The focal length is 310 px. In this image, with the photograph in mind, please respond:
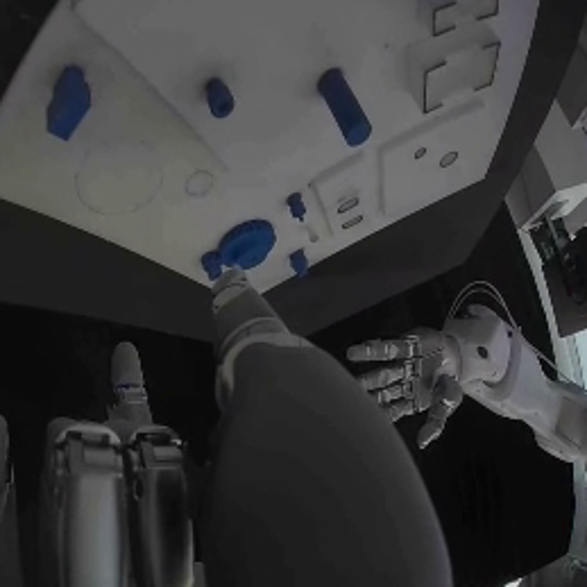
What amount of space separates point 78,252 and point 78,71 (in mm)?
150

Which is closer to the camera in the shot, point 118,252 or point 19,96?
point 19,96

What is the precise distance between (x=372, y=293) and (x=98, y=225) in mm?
608

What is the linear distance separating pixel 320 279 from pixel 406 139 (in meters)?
0.269

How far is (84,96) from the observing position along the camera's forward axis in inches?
4.46

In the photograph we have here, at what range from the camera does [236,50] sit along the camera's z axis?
14.7 centimetres

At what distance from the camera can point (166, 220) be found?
0.248 metres

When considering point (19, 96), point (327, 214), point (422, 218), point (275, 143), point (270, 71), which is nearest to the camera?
point (19, 96)

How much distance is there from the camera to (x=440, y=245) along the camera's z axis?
1.969 feet

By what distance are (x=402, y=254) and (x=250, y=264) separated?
341mm

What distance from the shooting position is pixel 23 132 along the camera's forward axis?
0.120 meters

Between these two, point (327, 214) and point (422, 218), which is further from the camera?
point (422, 218)

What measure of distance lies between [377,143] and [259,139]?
127 mm

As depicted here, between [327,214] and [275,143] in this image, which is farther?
[327,214]

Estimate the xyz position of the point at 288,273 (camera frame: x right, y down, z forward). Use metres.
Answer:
(-0.006, -0.023, 0.447)

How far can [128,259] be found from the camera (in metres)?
0.266

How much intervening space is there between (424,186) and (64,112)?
0.366 metres

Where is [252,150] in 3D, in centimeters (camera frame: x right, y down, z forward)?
(-2.4, -8.1, 21.3)

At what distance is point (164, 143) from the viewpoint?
18.7 cm

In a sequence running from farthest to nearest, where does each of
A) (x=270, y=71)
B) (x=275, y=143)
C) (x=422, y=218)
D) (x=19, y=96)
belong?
(x=422, y=218) > (x=275, y=143) > (x=270, y=71) > (x=19, y=96)

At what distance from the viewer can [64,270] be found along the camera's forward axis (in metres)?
0.230

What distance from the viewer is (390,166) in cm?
30.7

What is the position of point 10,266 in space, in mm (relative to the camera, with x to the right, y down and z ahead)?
(-233, -35, 185)
